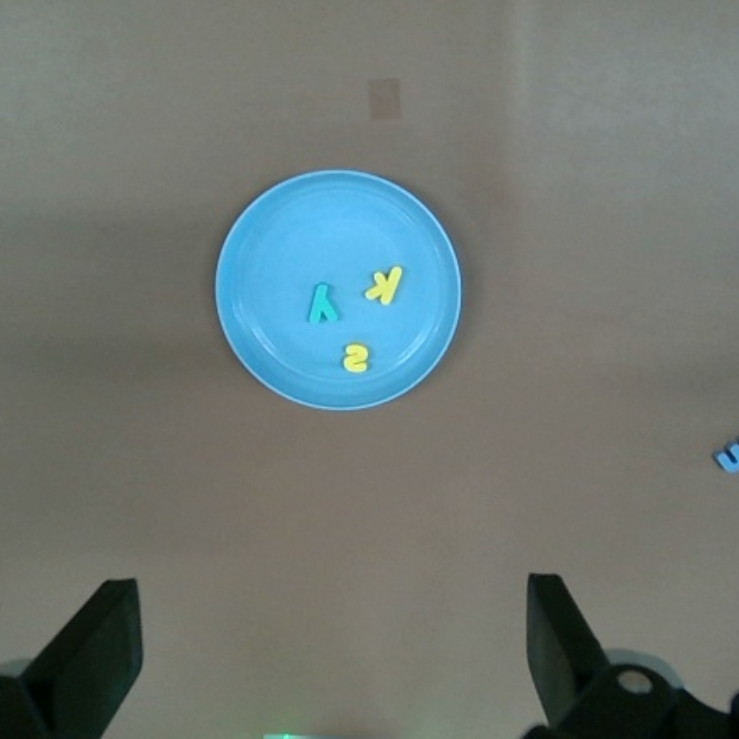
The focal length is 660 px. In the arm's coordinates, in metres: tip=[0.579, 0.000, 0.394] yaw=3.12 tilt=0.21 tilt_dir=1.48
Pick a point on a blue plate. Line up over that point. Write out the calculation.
Blue plate: at (275, 252)
Where the gripper would land: (372, 274)
Offset right in the image ≈ -0.078 m
Offset up in the image ≈ 0.019 m
Image right, in the arm's axes = (cos(yaw), sin(yaw)) = (cos(3.12), sin(3.12)) = (-1.000, 0.022)
Image up, in the arm's axes = (-sin(yaw), cos(yaw)) = (-0.022, -1.000)
Move = offset right · image right + offset up · image up = -0.078 · (-1.000, 0.022) + 0.019 · (-0.022, -1.000) = (0.078, -0.021) m
Goal = tip + move = (0.579, 0.000) + (0.078, -0.021) = (0.657, -0.021) m
Distance to move = √(0.078² + (-0.021)²) = 0.081 m
Lined up before moving (within 0.02 m)? 0.081 ≥ 0.02, so no
